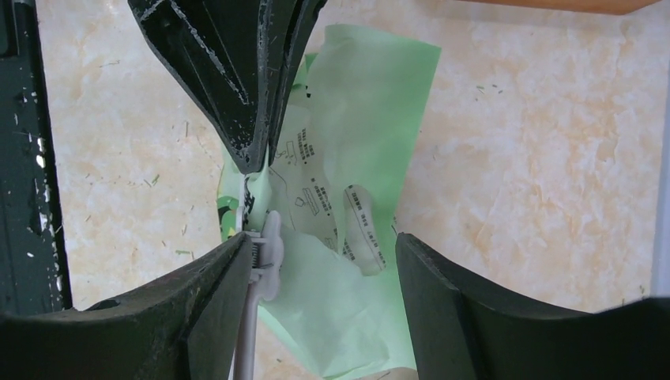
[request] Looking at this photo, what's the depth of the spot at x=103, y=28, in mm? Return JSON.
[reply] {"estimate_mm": 329}
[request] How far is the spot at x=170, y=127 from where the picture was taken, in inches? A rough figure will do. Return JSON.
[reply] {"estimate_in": 14}
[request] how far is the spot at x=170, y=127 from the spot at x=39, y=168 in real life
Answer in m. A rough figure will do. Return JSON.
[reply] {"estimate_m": 0.13}
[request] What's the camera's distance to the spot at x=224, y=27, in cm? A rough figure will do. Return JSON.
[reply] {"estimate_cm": 14}
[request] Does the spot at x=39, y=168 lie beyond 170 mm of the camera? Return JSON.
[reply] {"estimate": true}
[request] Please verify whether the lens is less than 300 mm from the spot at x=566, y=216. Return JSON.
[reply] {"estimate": false}
